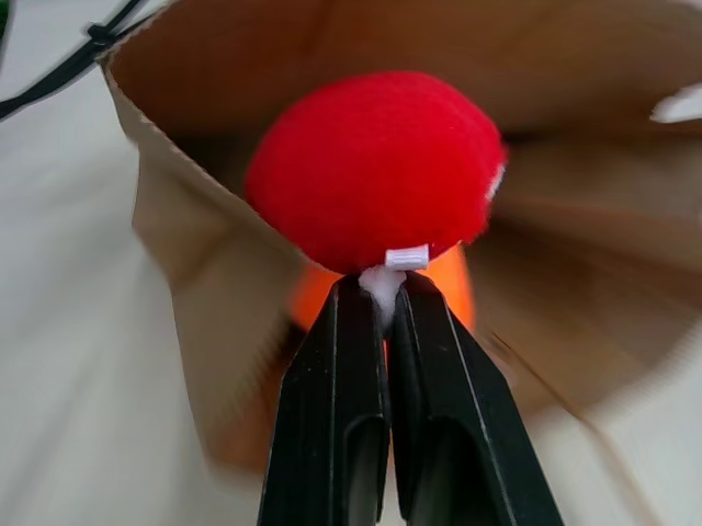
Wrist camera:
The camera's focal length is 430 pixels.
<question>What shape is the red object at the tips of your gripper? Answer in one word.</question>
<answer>Round</answer>
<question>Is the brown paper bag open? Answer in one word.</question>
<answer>Yes</answer>
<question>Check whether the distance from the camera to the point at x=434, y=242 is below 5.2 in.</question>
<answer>yes</answer>
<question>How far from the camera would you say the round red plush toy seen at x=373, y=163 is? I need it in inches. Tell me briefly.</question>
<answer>Around 3.3 in.</answer>
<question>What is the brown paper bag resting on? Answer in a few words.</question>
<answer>A white surface</answer>
